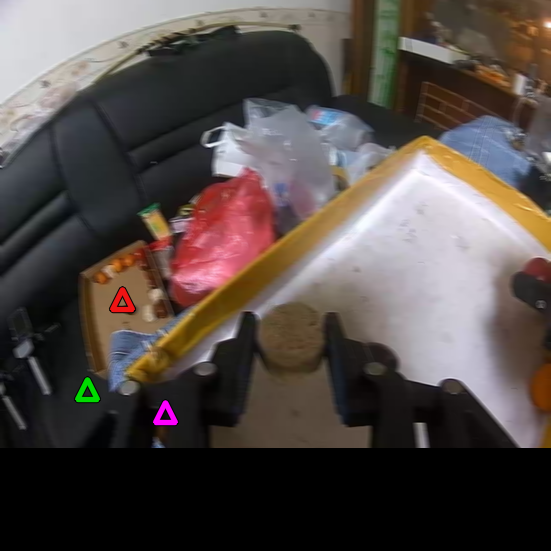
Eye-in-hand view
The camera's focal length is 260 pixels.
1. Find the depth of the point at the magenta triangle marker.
Roughly 0.058 metres.
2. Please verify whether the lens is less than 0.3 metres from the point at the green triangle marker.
No.
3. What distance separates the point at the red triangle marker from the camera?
Roughly 0.496 metres.
